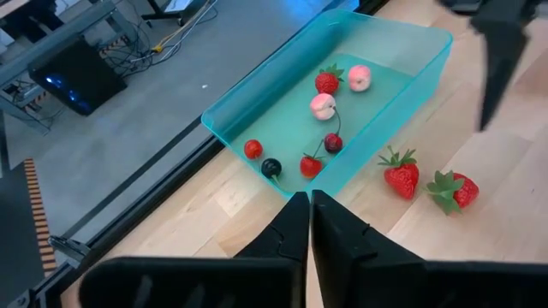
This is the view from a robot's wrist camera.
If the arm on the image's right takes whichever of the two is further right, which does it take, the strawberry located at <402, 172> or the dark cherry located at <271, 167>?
the strawberry
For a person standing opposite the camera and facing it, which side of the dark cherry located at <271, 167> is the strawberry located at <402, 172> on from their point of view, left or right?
left
